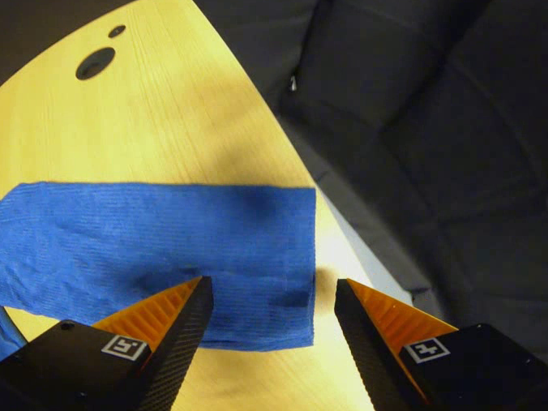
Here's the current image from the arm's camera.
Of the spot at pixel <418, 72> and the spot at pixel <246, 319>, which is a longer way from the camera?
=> The spot at pixel <418, 72> is the more distant one.
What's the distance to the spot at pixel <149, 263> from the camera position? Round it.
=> Around 16 cm.
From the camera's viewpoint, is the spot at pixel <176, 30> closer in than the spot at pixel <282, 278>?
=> no
